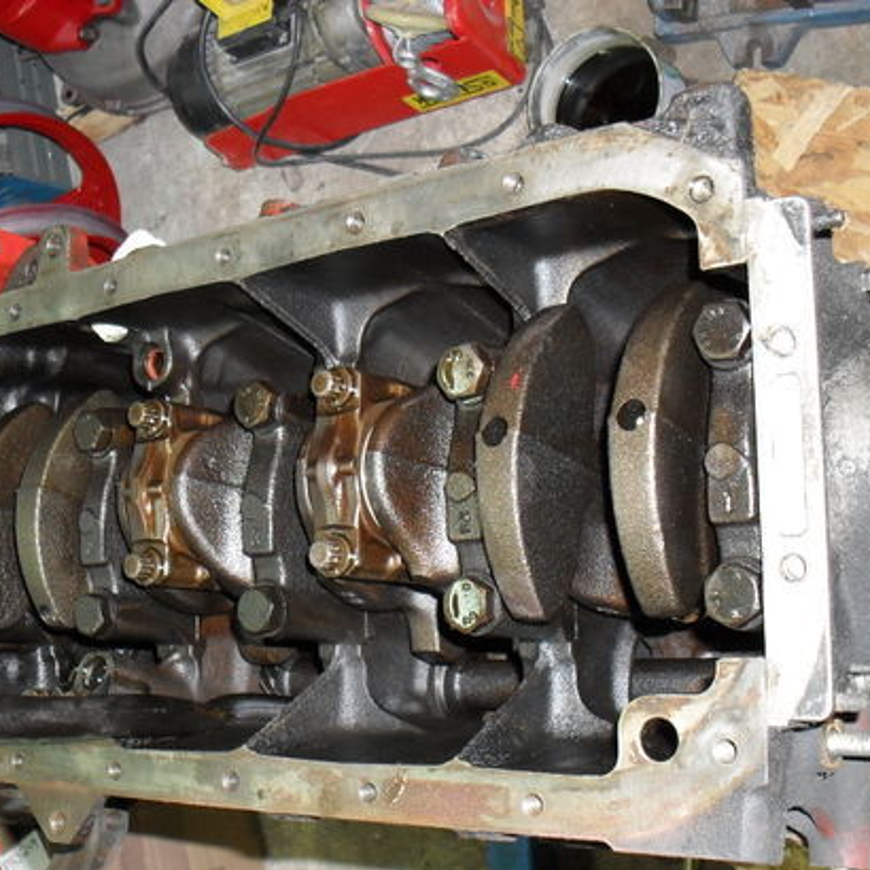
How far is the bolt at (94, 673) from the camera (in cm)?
69.0
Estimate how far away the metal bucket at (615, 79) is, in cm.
132.5
